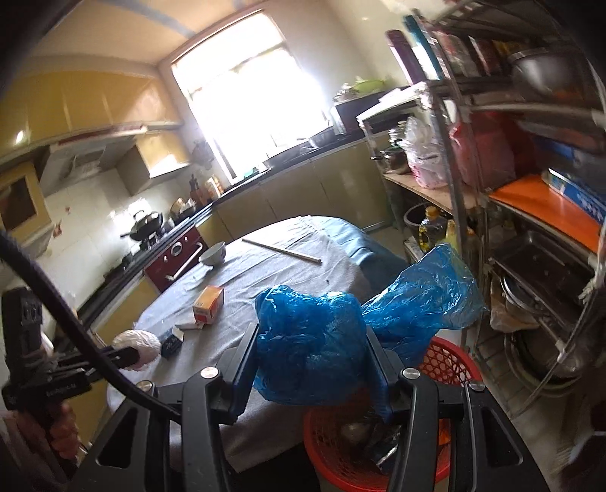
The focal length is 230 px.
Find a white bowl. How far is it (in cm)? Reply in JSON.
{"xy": [213, 257], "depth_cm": 79.0}
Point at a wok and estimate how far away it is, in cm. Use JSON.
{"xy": [150, 224], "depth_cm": 131.1}
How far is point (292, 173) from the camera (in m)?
1.63
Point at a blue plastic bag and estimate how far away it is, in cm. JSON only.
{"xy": [310, 340], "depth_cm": 9.4}
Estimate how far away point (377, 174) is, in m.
1.56
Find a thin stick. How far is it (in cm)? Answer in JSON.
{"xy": [274, 248], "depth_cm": 69.7}
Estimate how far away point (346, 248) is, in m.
0.50
